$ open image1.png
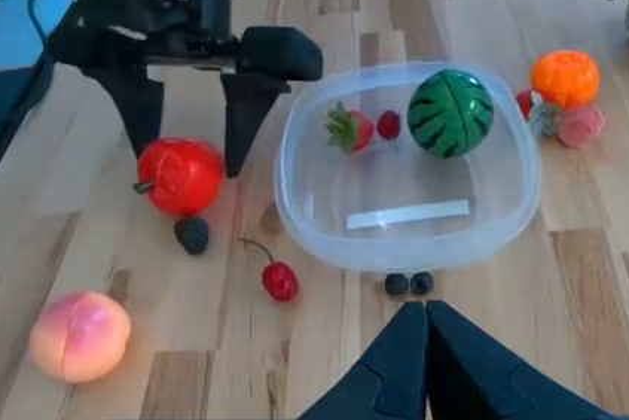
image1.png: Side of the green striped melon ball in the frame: right.
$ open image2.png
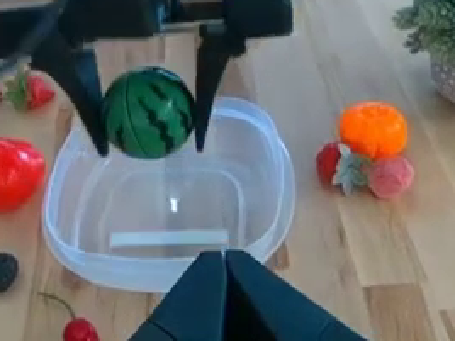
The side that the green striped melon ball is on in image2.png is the left.
